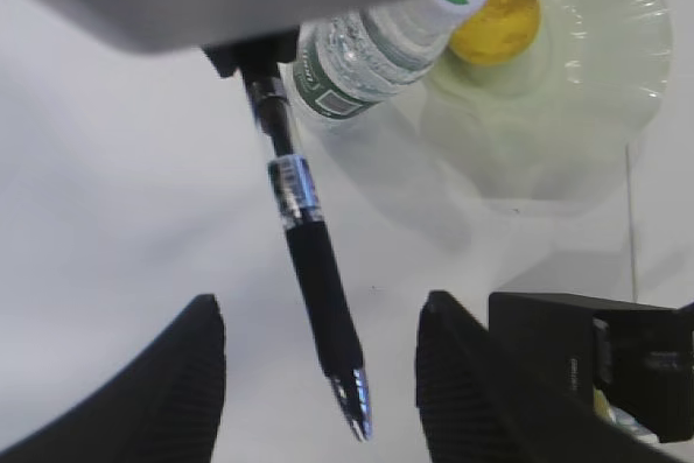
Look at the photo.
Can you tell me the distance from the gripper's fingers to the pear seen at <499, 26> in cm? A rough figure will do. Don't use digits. Thirty-one centimetres
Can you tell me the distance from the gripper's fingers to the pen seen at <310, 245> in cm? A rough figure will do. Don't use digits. Four centimetres
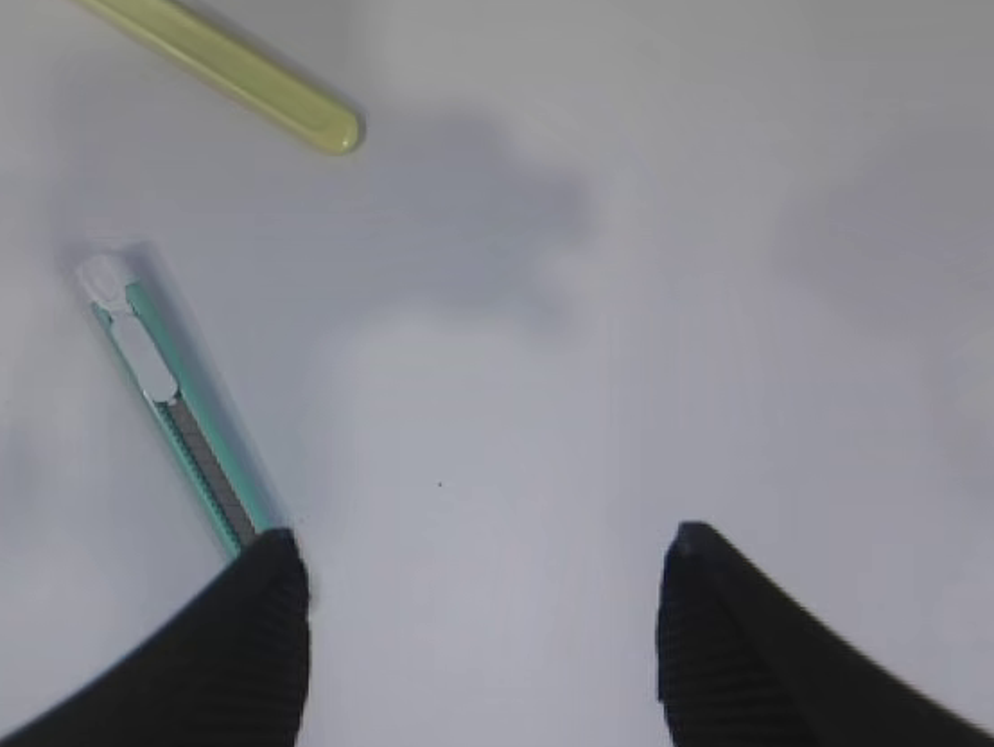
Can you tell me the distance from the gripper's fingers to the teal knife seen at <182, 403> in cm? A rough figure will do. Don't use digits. Eighteen centimetres
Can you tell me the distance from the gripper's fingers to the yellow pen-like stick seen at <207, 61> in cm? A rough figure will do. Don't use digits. Twenty-one centimetres
